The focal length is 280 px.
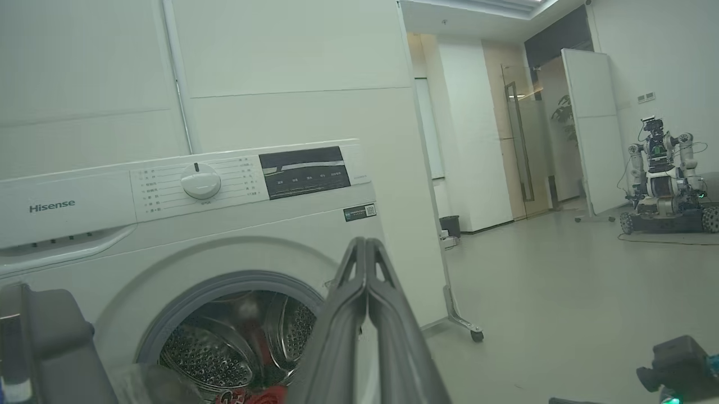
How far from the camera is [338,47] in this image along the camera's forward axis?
97.7 centimetres

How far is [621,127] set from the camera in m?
2.823

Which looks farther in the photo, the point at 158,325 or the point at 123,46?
the point at 123,46

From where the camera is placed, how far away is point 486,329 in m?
1.247

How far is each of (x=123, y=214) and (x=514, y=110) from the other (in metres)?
3.867

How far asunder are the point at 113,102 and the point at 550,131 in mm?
4189

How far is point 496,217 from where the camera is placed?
329.0 centimetres

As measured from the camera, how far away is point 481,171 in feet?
10.538

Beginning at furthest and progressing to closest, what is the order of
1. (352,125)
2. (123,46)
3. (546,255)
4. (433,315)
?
(546,255)
(433,315)
(352,125)
(123,46)

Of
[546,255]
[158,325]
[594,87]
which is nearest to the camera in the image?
[158,325]

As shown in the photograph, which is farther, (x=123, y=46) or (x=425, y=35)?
(x=425, y=35)

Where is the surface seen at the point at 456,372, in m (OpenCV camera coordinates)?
(0.360, 0.639, 1.002)

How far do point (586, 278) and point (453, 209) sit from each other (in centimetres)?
184.1

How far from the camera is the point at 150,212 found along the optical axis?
355mm

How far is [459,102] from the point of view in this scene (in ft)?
10.193

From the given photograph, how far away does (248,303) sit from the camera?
0.736 meters

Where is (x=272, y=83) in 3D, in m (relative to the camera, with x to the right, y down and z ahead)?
(-0.284, -0.380, 0.894)

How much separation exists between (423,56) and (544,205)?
7.843 ft

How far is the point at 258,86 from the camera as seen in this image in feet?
2.882

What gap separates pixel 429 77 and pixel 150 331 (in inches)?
136.40

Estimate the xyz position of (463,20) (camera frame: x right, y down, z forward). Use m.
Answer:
(1.119, -1.917, 2.869)

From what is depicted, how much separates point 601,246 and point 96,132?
116.39 inches

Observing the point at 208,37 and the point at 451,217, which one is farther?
the point at 451,217
